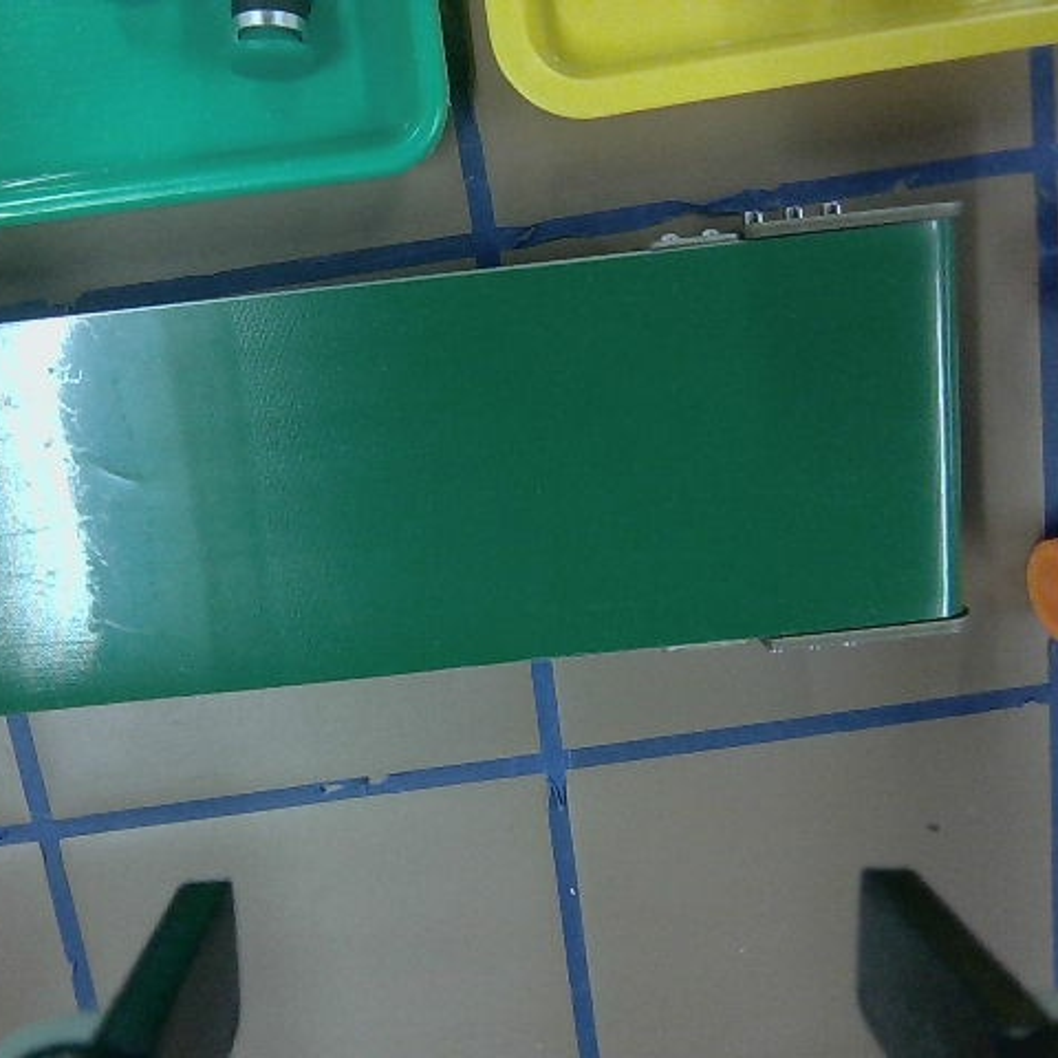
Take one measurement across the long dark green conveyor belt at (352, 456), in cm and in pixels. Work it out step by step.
Actual span ~ 14.6 cm
Endpoints: (335, 286), (374, 672)
Span in the image = sqrt((374 - 335)**2 + (672 - 286)**2) = 388 px
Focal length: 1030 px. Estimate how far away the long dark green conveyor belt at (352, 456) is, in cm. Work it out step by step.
Depth = focal length * actual span / span in the image = 1030 * 14.6 / 388 = 38.8 cm
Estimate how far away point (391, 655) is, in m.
0.397
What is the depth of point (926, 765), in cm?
48.6
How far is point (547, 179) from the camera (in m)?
0.428
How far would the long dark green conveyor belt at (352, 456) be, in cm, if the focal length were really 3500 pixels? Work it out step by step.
Depth = focal length * actual span / span in the image = 3500 * 14.6 / 388 = 131.7 cm
